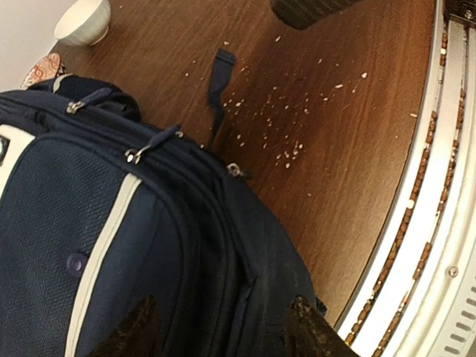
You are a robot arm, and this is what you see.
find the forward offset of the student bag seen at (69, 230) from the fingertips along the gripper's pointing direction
Still 6.5 centimeters.

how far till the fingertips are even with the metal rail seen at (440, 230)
9.2 centimeters more.

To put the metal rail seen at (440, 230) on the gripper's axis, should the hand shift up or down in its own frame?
Move the gripper down.

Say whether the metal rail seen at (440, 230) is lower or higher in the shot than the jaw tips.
The metal rail seen at (440, 230) is higher in the shot.

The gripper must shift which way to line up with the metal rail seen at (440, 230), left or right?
I'd say right.

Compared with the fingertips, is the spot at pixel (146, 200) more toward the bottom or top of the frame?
The spot at pixel (146, 200) is nearer the top of the frame than the fingertips.

